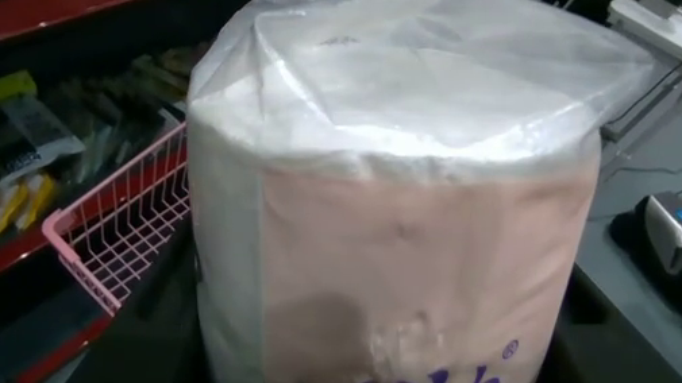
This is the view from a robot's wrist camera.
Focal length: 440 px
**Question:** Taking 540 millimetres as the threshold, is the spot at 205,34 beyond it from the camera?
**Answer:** Yes.

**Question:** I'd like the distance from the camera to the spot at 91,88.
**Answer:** Approximately 951 millimetres.

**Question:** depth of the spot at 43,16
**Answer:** Approximately 566 millimetres.

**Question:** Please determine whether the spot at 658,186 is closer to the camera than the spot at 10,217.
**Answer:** No.

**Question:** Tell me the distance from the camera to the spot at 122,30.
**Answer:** Approximately 996 millimetres.

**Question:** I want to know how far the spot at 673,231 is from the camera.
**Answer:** Approximately 1576 millimetres.

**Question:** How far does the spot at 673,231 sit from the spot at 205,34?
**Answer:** Approximately 1629 millimetres.

